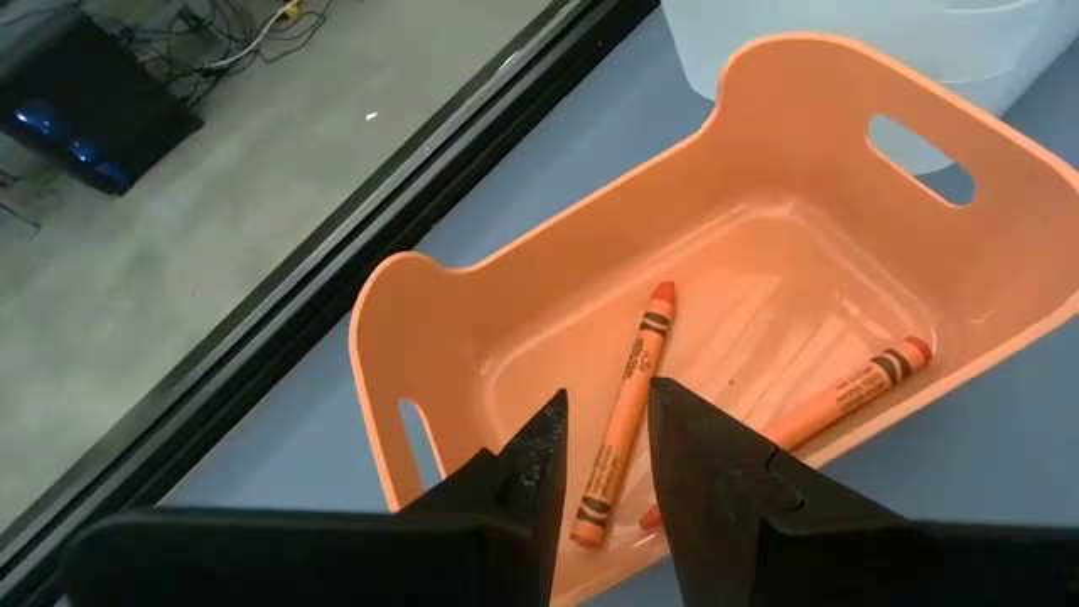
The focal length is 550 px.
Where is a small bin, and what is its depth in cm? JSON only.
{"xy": [708, 304], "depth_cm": 18.1}
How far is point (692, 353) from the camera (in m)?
0.17
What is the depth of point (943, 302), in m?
0.15
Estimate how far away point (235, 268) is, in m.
1.65
